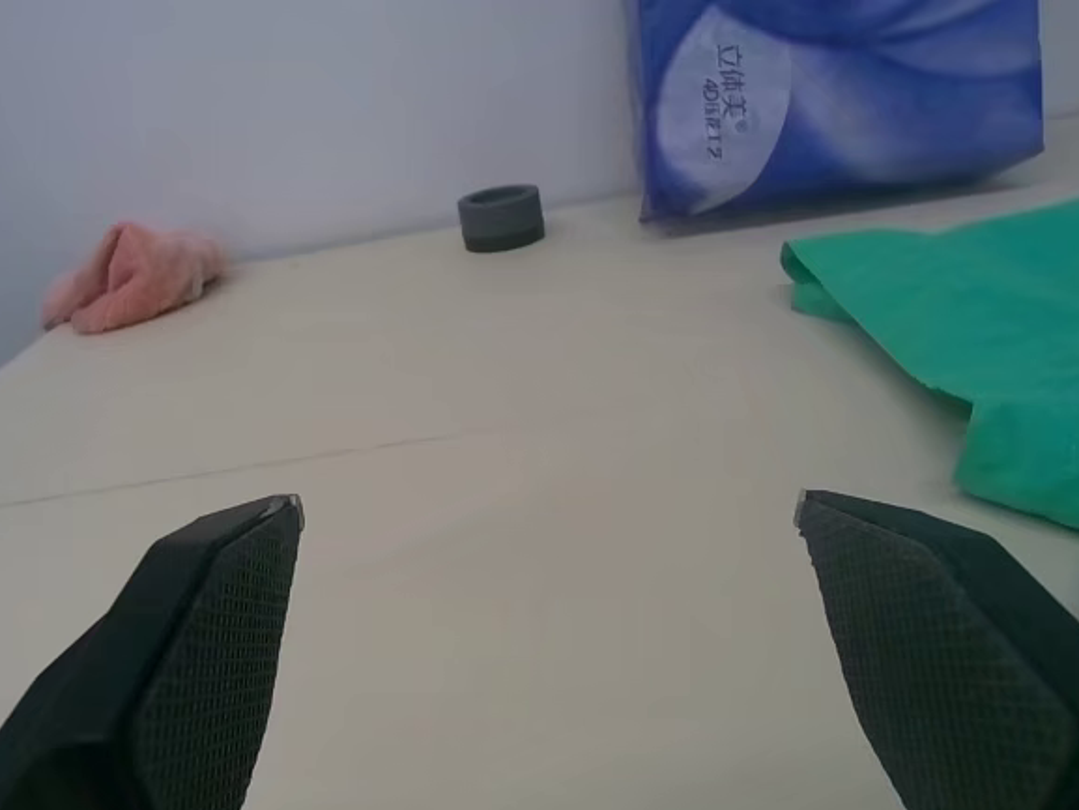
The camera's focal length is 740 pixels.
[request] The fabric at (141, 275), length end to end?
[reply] ~14.5 centimetres
